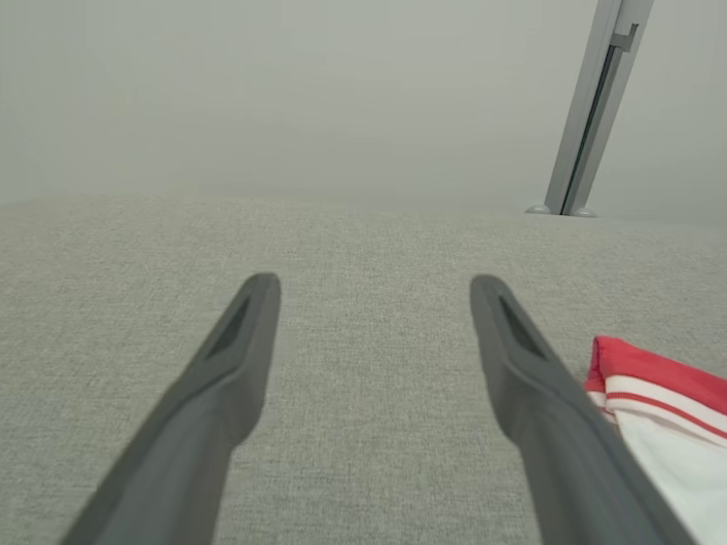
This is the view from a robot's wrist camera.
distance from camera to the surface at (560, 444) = 0.068 meters
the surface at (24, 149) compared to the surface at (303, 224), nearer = the surface at (303, 224)
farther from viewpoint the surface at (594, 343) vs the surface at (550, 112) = the surface at (550, 112)
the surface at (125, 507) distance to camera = 0.064 meters
